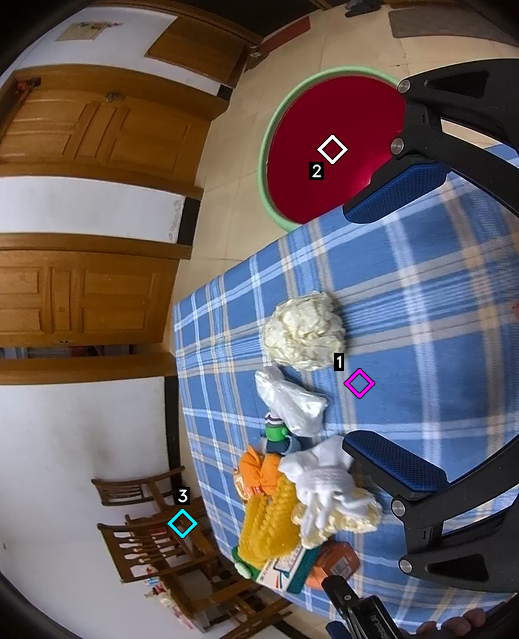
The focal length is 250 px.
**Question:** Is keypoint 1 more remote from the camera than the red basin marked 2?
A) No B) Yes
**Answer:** A

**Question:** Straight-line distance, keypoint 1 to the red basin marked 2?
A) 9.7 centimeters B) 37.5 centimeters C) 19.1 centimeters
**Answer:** B

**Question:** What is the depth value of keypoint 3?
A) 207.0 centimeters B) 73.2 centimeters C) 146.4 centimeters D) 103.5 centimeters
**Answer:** D

